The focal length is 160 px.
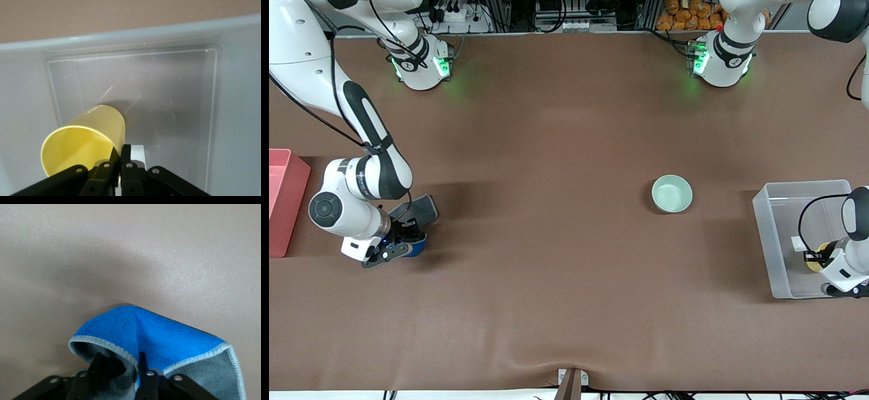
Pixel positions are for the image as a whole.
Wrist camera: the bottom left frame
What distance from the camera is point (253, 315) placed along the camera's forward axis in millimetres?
156

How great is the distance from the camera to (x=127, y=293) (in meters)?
0.16

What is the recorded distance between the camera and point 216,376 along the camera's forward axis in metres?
0.16

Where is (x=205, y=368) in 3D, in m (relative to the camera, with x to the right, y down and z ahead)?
(0.075, 0.067, 0.159)

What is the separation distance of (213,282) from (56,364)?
18.8cm

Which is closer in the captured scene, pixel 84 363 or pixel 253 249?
pixel 253 249

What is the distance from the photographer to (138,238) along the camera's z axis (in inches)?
5.80

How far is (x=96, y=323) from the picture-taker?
133 millimetres

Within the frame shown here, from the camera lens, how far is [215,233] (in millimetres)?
143

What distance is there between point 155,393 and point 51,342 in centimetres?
13.2

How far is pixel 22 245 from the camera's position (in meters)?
0.15

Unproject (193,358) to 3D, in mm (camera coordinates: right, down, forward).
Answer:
(57, 52, 145)

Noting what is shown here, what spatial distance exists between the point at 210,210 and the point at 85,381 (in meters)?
0.17

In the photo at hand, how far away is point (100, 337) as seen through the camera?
0.12 m

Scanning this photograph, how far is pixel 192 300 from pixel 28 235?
0.17 m

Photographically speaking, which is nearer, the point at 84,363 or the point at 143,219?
the point at 143,219
